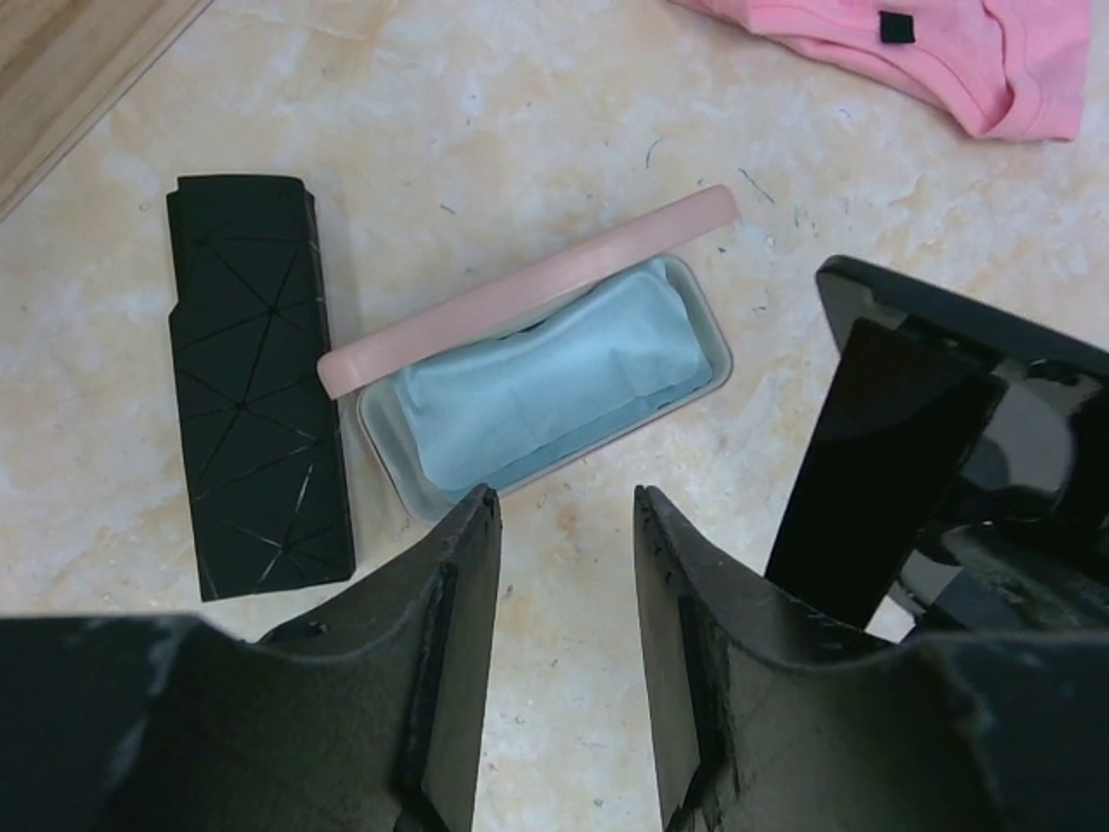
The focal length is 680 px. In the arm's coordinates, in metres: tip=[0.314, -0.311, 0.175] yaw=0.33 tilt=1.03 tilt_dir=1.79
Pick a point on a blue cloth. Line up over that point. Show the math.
Blue cloth: pixel (498, 408)
Where the gripper would land: (513, 511)
Error right in the image ≈ -0.008 m
Error up in the image ≈ 0.046 m
Image right, in the arm's axes = (cos(yaw), sin(yaw)) = (cos(0.33), sin(0.33)) = (0.946, 0.324)
Image up, in the arm's axes = (-sin(yaw), cos(yaw)) = (-0.324, 0.946)
Move = error right · image right + error up · image up = -0.008 · (0.946, 0.324) + 0.046 · (-0.324, 0.946) = (-0.022, 0.041) m
Target = tip + move = (0.314, -0.311) + (-0.022, 0.041) = (0.292, -0.270) m
Distance to move = √((-0.022)² + 0.041²) = 0.047 m
Lined up already (within 0.02 m)? 0.047 ≥ 0.02, so no
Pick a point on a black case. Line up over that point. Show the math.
Black case: pixel (248, 319)
Where the gripper would land: (513, 511)
Error right in the image ≈ -0.104 m
Error up in the image ≈ 0.072 m
Image right, in the arm's axes = (cos(yaw), sin(yaw)) = (cos(0.33), sin(0.33)) = (0.946, 0.324)
Image up, in the arm's axes = (-sin(yaw), cos(yaw)) = (-0.324, 0.946)
Move = error right · image right + error up · image up = -0.104 · (0.946, 0.324) + 0.072 · (-0.324, 0.946) = (-0.122, 0.034) m
Target = tip + move = (0.314, -0.311) + (-0.122, 0.034) = (0.192, -0.277) m
Distance to move = √((-0.122)² + 0.034²) = 0.127 m
Lined up already (within 0.02 m)? 0.127 ≥ 0.02, so no
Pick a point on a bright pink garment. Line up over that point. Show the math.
Bright pink garment: pixel (995, 61)
Where the gripper would land: (513, 511)
Error right in the image ≈ 0.244 m
Error up in the image ≈ 0.227 m
Image right, in the arm's axes = (cos(yaw), sin(yaw)) = (cos(0.33), sin(0.33)) = (0.946, 0.324)
Image up, in the arm's axes = (-sin(yaw), cos(yaw)) = (-0.324, 0.946)
Move = error right · image right + error up · image up = 0.244 · (0.946, 0.324) + 0.227 · (-0.324, 0.946) = (0.157, 0.294) m
Target = tip + move = (0.314, -0.311) + (0.157, 0.294) = (0.471, -0.017) m
Distance to move = √(0.157² + 0.294²) = 0.333 m
Lined up already (within 0.02 m)? 0.333 ≥ 0.02, so no
